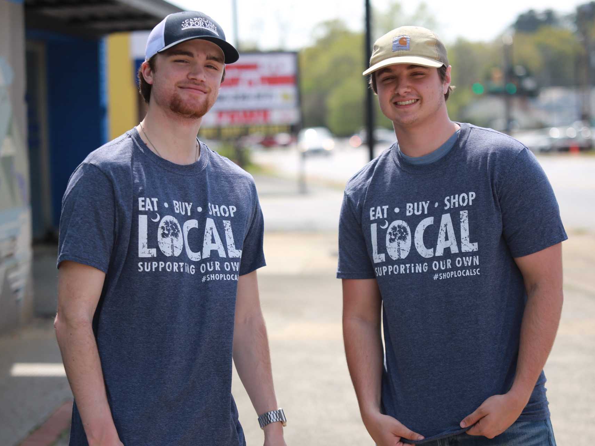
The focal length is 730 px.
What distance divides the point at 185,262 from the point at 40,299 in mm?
6148

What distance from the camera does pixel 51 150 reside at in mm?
11081

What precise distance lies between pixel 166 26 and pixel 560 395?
3.87 m

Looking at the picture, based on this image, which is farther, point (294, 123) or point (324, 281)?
point (294, 123)

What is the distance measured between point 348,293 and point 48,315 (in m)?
5.23

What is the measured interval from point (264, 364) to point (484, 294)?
0.77 meters

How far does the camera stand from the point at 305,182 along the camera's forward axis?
93.2 feet

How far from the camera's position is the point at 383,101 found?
2.47 meters

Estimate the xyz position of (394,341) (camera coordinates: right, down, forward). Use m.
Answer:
(0.32, 0.39, 2.42)

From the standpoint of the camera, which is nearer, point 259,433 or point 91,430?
point 91,430

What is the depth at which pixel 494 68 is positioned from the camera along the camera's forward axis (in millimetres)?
78542

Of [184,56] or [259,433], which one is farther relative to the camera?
[259,433]

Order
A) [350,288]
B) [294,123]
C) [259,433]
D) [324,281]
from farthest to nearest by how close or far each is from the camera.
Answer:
[294,123]
[324,281]
[259,433]
[350,288]

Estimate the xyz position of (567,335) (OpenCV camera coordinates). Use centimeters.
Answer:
(236, 98, 635)

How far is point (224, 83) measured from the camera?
57.3 feet

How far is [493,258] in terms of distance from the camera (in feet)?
7.60

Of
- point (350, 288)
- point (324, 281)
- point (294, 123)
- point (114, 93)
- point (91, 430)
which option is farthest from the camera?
point (294, 123)

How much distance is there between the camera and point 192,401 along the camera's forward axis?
87.6 inches

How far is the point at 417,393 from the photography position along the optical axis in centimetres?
236

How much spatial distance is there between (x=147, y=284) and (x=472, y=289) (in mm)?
1002

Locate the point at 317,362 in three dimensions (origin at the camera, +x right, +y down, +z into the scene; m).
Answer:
(0.16, 1.10, 5.80)

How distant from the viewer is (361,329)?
2.57 metres

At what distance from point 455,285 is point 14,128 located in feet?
17.9
